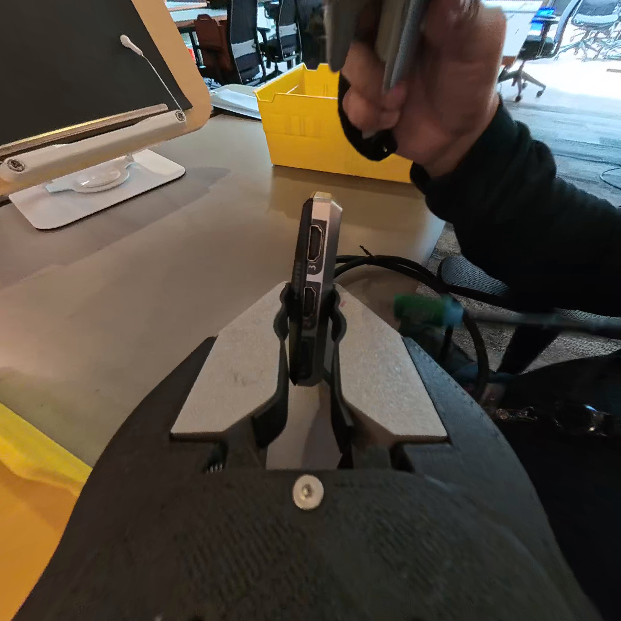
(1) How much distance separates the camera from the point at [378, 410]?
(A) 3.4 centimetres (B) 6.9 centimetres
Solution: B
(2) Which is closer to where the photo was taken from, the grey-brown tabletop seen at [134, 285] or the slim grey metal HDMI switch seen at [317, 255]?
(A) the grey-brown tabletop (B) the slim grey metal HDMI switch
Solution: B
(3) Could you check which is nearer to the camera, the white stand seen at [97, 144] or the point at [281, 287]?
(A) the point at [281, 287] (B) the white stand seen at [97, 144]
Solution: A
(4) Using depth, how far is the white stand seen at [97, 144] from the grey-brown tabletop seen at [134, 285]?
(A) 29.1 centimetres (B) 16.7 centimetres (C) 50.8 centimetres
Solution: B
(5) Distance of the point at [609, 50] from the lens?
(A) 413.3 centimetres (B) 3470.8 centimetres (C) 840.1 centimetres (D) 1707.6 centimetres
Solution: A
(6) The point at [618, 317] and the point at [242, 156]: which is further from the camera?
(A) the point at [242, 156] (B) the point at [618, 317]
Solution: A
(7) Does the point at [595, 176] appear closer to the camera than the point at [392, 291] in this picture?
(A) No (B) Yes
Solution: A
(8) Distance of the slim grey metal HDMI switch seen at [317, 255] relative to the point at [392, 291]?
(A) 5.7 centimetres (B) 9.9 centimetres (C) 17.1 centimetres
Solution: C
